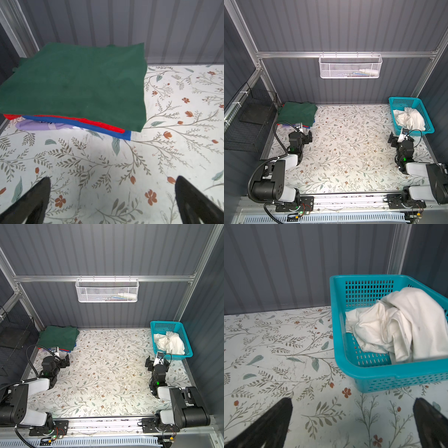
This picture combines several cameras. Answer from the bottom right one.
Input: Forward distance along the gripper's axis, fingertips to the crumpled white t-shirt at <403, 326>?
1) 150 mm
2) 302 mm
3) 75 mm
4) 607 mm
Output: 1)
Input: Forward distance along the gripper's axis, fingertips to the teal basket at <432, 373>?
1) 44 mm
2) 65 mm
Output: 1)
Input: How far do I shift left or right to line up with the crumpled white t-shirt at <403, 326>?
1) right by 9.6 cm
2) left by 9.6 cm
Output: 1)
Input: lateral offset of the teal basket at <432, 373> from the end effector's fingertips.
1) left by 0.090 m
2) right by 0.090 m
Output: 2)
